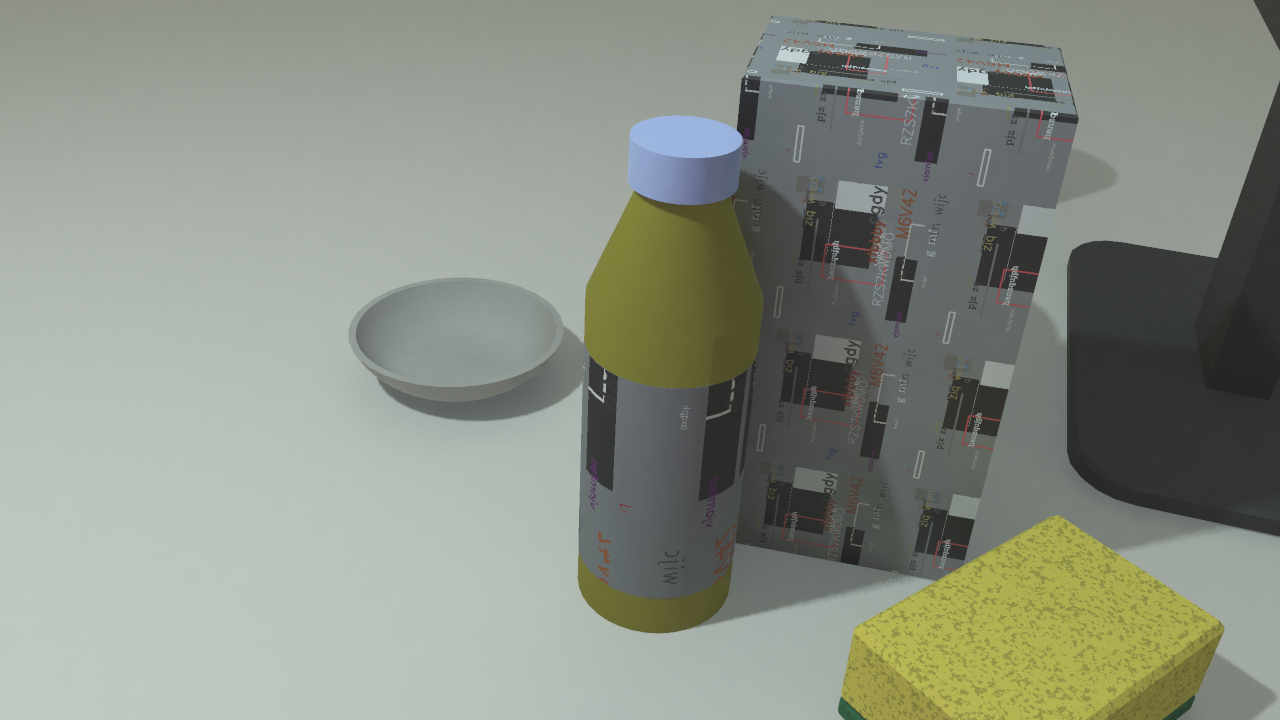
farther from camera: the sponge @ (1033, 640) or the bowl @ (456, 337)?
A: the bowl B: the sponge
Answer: A: the bowl
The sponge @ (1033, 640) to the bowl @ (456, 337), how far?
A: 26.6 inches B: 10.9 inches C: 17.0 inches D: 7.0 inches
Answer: B: 10.9 inches
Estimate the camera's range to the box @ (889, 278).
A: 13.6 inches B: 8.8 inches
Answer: A: 13.6 inches
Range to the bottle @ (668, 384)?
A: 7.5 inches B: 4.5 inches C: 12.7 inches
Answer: C: 12.7 inches
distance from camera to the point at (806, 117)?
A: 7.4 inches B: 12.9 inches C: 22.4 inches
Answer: B: 12.9 inches
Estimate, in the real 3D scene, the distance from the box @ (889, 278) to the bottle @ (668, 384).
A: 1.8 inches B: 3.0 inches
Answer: B: 3.0 inches
